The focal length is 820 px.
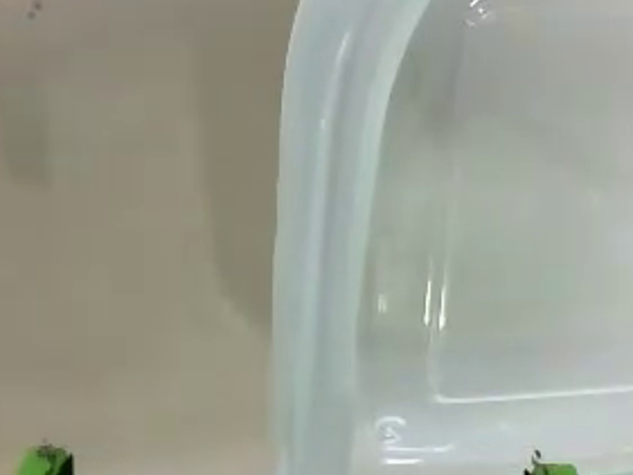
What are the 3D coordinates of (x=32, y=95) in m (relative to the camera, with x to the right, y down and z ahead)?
(-0.060, -0.031, 0.166)

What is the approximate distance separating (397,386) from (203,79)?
91 millimetres

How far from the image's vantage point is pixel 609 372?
21.5 centimetres

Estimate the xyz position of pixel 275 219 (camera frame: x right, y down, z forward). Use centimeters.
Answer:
(-0.9, -0.4, 18.9)

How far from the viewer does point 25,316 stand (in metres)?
0.193

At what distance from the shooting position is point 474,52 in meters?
0.164

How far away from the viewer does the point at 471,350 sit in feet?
0.668

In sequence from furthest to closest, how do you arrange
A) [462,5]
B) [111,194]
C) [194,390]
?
1. [194,390]
2. [111,194]
3. [462,5]

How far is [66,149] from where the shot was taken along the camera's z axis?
0.568 feet

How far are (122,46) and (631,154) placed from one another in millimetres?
117

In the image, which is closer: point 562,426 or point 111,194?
point 111,194

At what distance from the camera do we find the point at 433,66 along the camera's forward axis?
166 millimetres

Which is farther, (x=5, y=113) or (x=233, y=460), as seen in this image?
(x=233, y=460)

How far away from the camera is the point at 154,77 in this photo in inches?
6.63

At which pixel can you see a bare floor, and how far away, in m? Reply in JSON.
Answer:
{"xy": [140, 129], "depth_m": 0.174}

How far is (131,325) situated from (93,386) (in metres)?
0.023

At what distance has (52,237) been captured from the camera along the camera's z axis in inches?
7.22

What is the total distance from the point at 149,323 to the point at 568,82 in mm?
114
